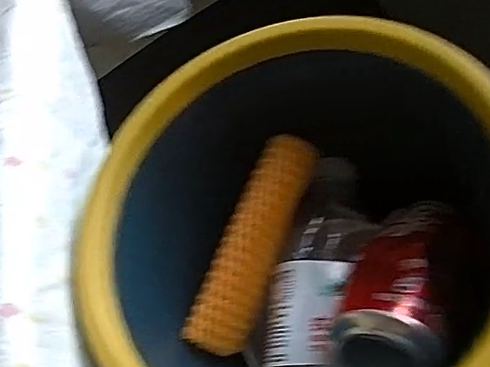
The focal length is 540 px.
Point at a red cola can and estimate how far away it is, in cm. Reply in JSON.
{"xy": [388, 334], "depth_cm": 24.9}
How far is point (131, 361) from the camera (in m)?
0.246
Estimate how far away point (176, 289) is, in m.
0.330
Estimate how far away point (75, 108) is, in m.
0.328
